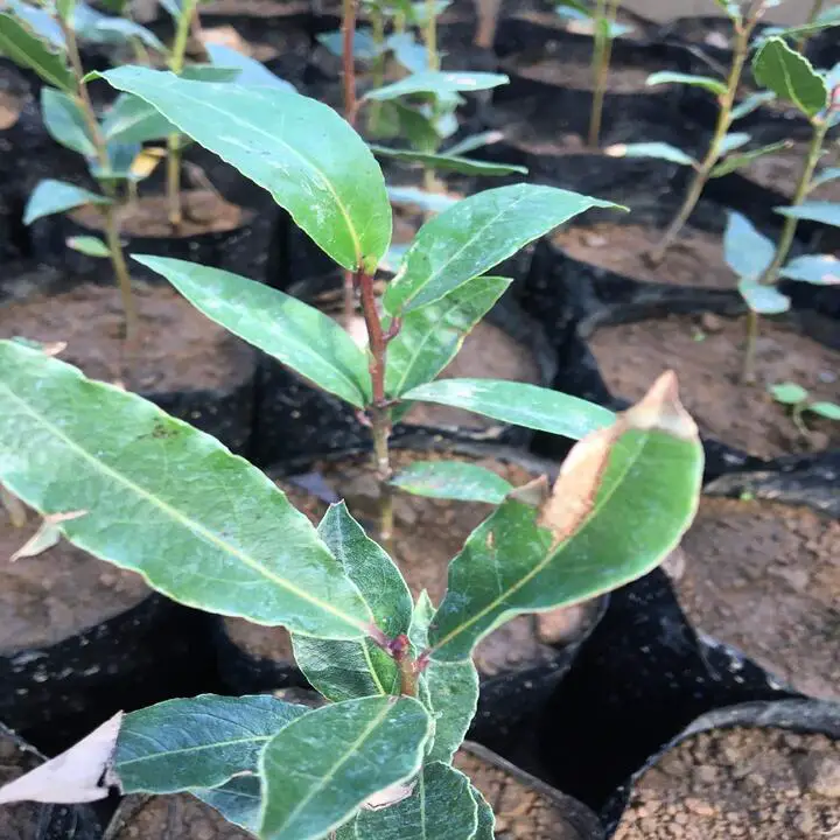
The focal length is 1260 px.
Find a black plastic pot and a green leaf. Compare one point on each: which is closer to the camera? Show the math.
Black plastic pot: pixel (498, 692), depth ≈ 39.0 cm
Green leaf: pixel (282, 155), depth ≈ 29.2 cm
Comparison: 29.2 < 39.0
Closer: green leaf
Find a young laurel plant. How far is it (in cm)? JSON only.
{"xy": [359, 246], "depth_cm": 29.9}
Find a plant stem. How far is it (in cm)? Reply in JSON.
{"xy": [105, 186], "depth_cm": 46.9}
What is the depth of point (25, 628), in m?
0.39
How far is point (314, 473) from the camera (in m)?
0.44
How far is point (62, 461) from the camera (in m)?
0.25
